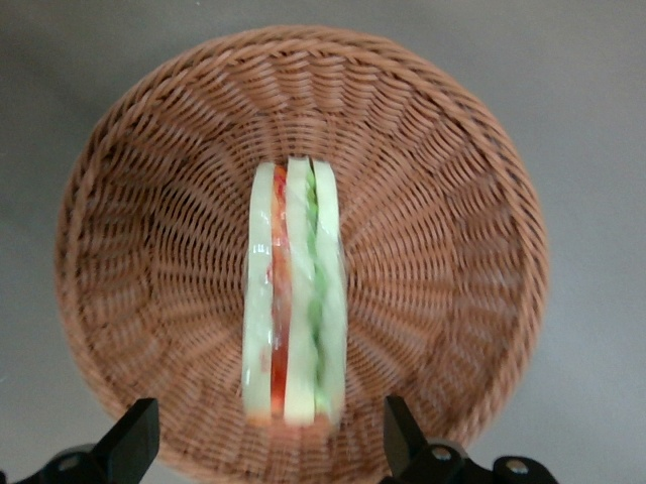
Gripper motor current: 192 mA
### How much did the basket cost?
The photo can't tell me what the basket cost.

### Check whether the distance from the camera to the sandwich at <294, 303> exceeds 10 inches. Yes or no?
No.

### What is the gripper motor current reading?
192 mA

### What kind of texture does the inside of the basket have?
It has a woven wicker texture.

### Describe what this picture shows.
A wrapped sandwich with red and green fillings lies in a round brown wicker basket on a grey surface, with two black gripper fingers at the bottom edge.

